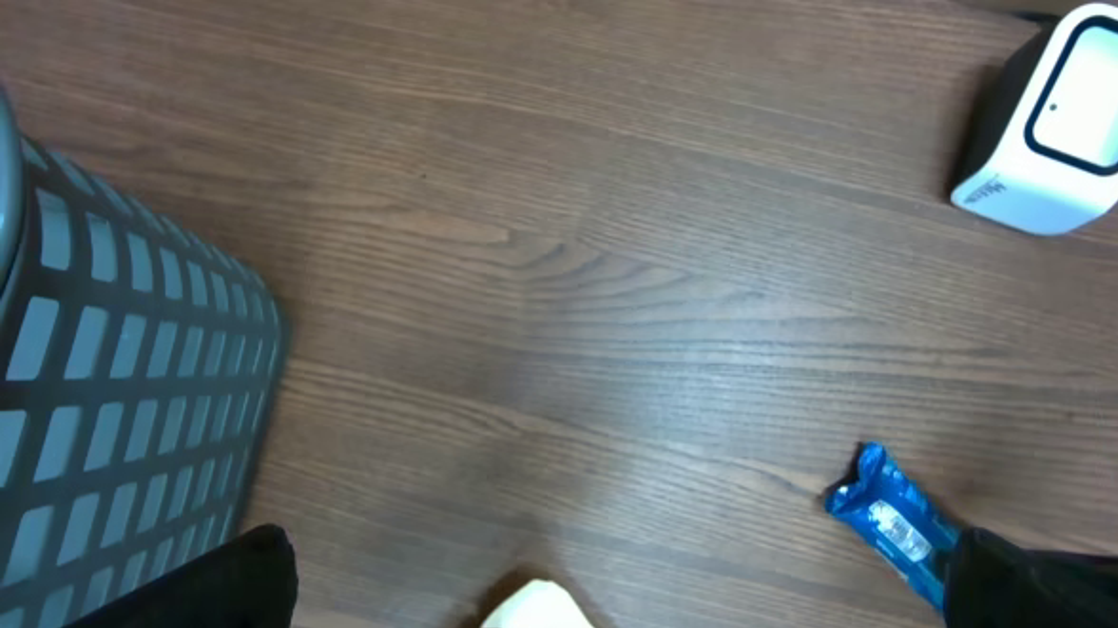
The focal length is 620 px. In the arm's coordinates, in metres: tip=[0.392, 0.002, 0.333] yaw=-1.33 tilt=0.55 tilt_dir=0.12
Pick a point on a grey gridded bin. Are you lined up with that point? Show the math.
Grey gridded bin: pixel (141, 320)
Spot straight below the gripper: (574, 434)
Gap right in the picture ≈ -0.175 m
Gap up in the picture ≈ 0.054 m
Picture right, in the arm's axes = (cos(yaw), sin(yaw)) = (cos(-1.33), sin(-1.33)) = (0.238, -0.971)
Picture up, in the arm's axes = (-sin(yaw), cos(yaw)) = (0.971, 0.238)
Move = gap right × picture right + gap up × picture up = -0.175 × (0.238, -0.971) + 0.054 × (0.971, 0.238) = (0.011, 0.183) m
New position = tip + move = (0.392, 0.002) + (0.011, 0.183) = (0.403, 0.185) m
Distance to move = √(0.011² + 0.183²) = 0.183 m
Lined up (within 0.02 m)? 0.183 ≥ 0.02, so no
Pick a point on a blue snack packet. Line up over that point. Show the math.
Blue snack packet: pixel (877, 501)
Spot straight below the gripper: (574, 434)
Gap right in the picture ≈ 0.209 m
Gap up in the picture ≈ -0.044 m
Picture right, in the arm's axes = (cos(yaw), sin(yaw)) = (cos(-1.33), sin(-1.33)) = (0.238, -0.971)
Picture up, in the arm's axes = (-sin(yaw), cos(yaw)) = (0.971, 0.238)
Move = gap right × picture right + gap up × picture up = 0.209 × (0.238, -0.971) + (-0.044) × (0.971, 0.238) = (0.007, -0.213) m
New position = tip + move = (0.392, 0.002) + (0.007, -0.213) = (0.399, -0.211) m
Distance to move = √(0.007² + (-0.213)²) = 0.213 m
Lined up before the move (within 0.02 m)? 0.213 ≥ 0.02, so no
